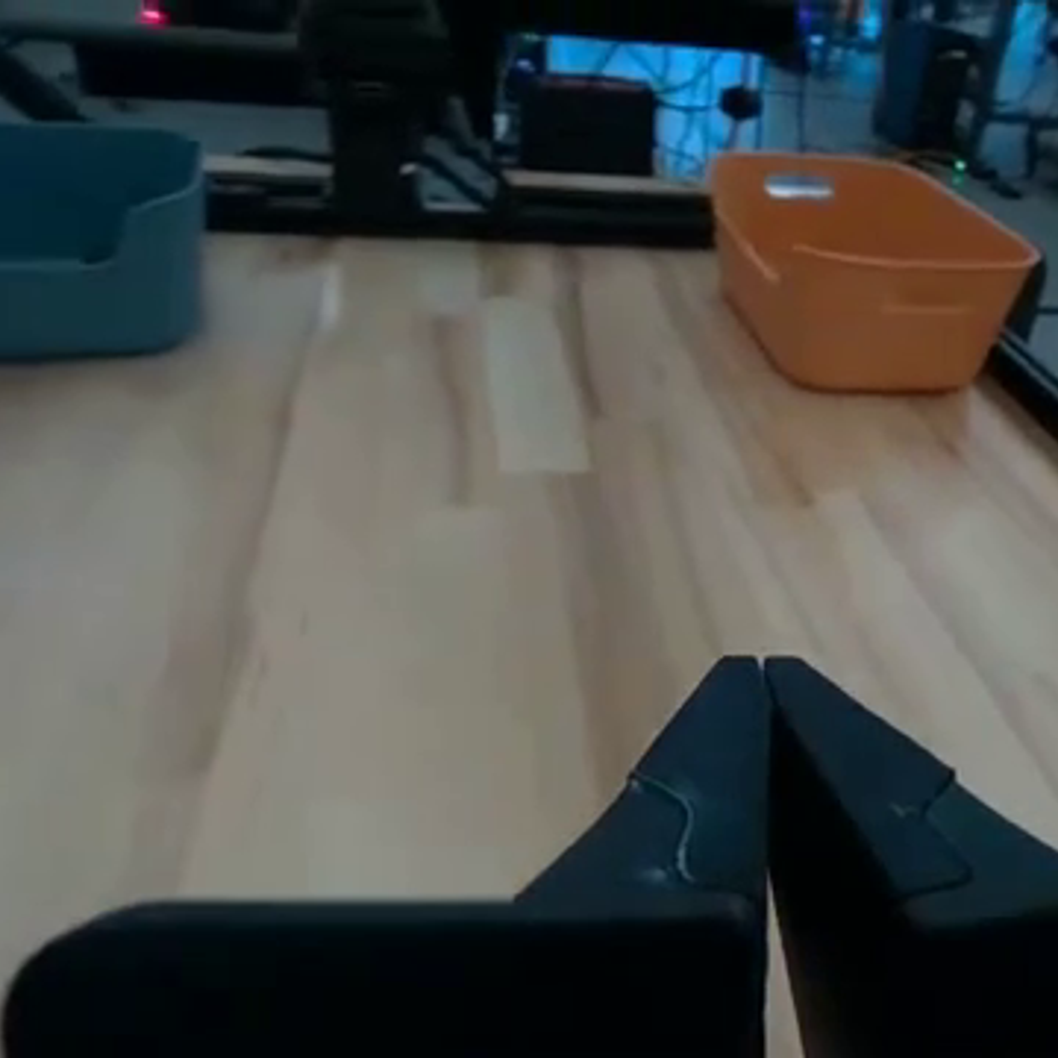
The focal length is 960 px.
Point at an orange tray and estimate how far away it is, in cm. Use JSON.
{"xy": [877, 274], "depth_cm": 46.6}
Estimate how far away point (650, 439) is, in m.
0.461
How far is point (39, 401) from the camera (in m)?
0.430
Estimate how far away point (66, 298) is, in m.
0.440
